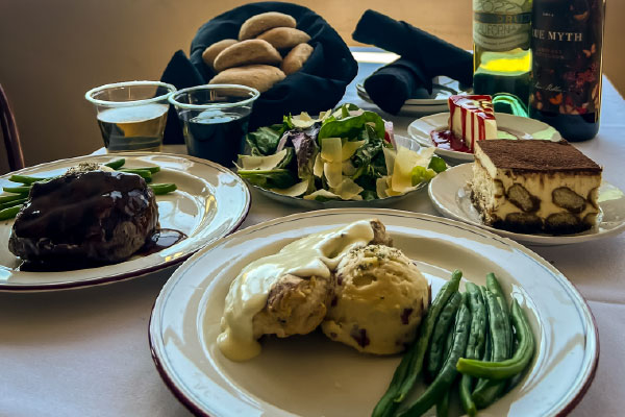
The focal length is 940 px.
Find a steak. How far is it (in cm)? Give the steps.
Position in the image: (85, 218)
Edges: (10, 235), (155, 204)
Size in the image = sqrt((155 - 10)**2 + (235 - 204)**2) = 148 px
True size ~ 10.8 cm
Distance = focal length * true size / size in the image = 940 * 10.8 / 148 = 68.6 cm
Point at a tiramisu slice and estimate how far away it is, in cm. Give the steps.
Position in the image: (534, 186)
Edges: (473, 174), (596, 198)
Size in the image = sqrt((596 - 473)**2 + (198 - 174)**2) = 125 px
True size ~ 9.8 cm
Distance = focal length * true size / size in the image = 940 * 9.8 / 125 = 73.7 cm
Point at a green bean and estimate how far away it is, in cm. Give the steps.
Position in the image: (492, 385)
Edges: (488, 406), (494, 274)
Size in the image = sqrt((494 - 488)**2 + (406 - 274)**2) = 132 px
True size ~ 7.6 cm
Distance = focal length * true size / size in the image = 940 * 7.6 / 132 = 54.1 cm
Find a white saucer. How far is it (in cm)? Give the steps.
Position in the image: (502, 125)
Edges: (409, 135), (556, 130)
Size in the image = sqrt((556 - 409)**2 + (135 - 130)**2) = 147 px
True size ~ 14.6 cm
Distance = focal length * true size / size in the image = 940 * 14.6 / 147 = 93.4 cm
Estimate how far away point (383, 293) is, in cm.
59.4
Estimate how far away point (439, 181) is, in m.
0.780
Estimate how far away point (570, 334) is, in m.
0.572
